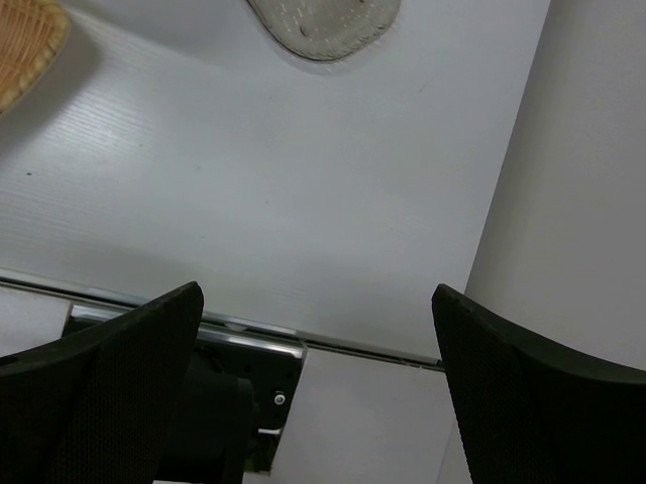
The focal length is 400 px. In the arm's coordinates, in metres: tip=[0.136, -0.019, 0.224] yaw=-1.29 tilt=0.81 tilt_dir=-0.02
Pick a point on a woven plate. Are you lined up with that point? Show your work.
Woven plate: at (34, 25)
Going straight down, the gripper lands at: (253, 235)
Gap right in the picture ≈ -0.145 m
Gap up in the picture ≈ 0.147 m
Picture right, in the arm's axes = (cos(yaw), sin(yaw)) = (cos(-1.29), sin(-1.29)) = (0.277, -0.961)
Picture up, in the arm's axes = (-sin(yaw), cos(yaw)) = (0.961, 0.277)
Move = gap right × picture right + gap up × picture up = -0.145 × (0.277, -0.961) + 0.147 × (0.961, 0.277) = (0.101, 0.180) m
New position = tip + move = (0.136, -0.019) + (0.101, 0.180) = (0.237, 0.161) m
Distance to move = √(0.101² + 0.180²) = 0.206 m
Lined up (within 0.02 m)? 0.206 ≥ 0.02, so no
